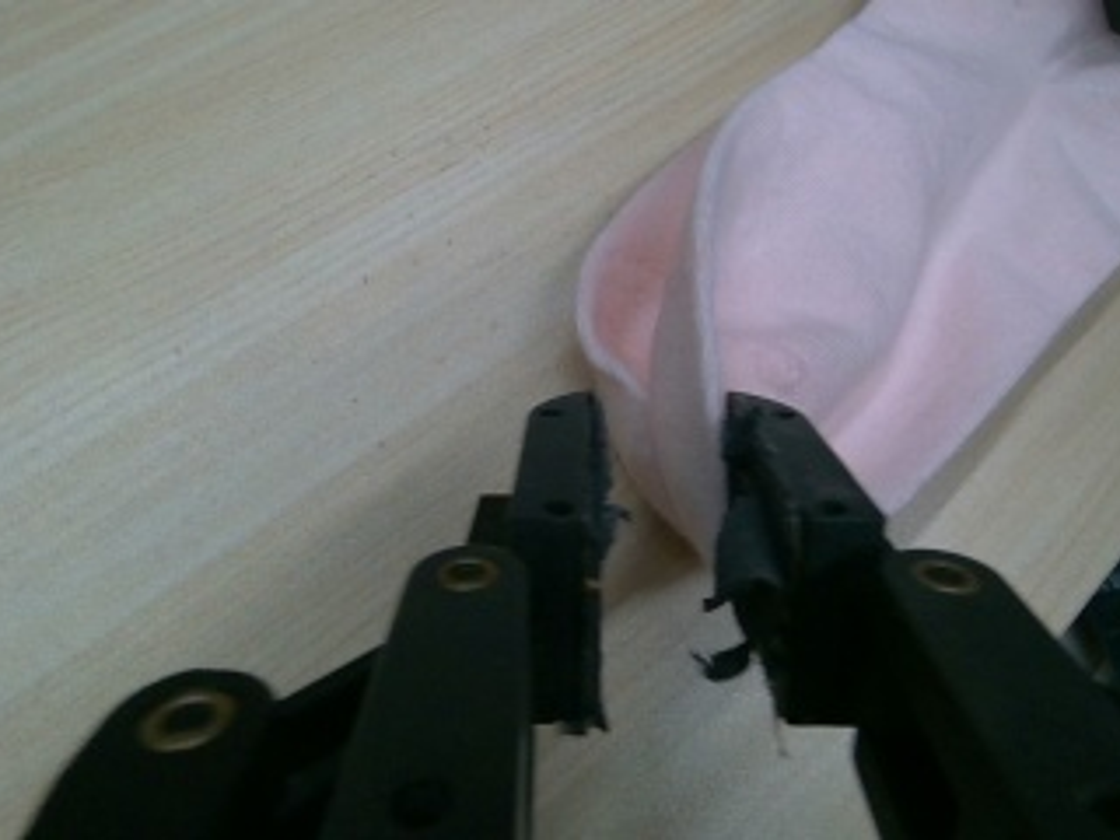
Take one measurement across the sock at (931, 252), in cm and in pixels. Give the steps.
Real span ≈ 7.7 cm
Endpoints: (774, 80), (1031, 361)
Span in pixels = √((1031 - 774)² + (361 - 80)²) = 381 px
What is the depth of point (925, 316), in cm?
15.3
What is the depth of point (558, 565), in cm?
7.6
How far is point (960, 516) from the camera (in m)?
0.147
